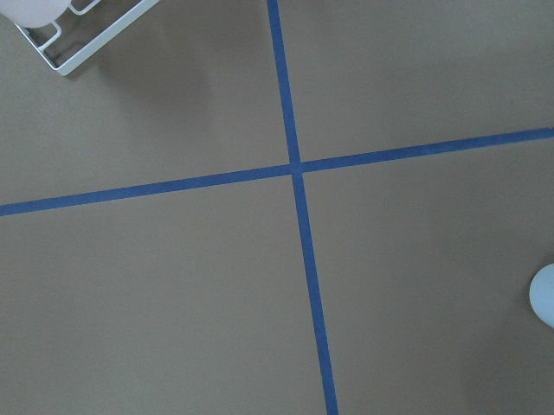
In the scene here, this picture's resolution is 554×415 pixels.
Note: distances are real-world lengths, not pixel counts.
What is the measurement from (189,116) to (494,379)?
364mm

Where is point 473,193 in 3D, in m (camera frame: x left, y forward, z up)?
(-0.177, 0.364, 0.015)

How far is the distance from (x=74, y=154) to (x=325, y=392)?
0.32m

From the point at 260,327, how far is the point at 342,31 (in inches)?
11.17

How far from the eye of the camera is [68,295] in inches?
14.55

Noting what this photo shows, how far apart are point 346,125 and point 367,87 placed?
0.04 m

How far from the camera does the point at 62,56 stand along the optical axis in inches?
15.03

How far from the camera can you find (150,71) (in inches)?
14.95

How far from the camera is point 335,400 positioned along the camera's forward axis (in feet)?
1.17

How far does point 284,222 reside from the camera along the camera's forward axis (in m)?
0.37

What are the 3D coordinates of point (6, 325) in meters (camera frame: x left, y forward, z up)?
(0.250, 0.370, -0.107)

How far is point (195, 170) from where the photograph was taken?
0.37m

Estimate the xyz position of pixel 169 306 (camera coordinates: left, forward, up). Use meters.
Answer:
(0.098, 0.366, -0.088)

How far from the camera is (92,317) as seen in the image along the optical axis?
1.207ft

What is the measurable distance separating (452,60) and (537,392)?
30.8 centimetres

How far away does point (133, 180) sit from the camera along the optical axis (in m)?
0.37

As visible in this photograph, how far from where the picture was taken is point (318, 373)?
0.36 m

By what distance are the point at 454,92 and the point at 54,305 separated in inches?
16.37
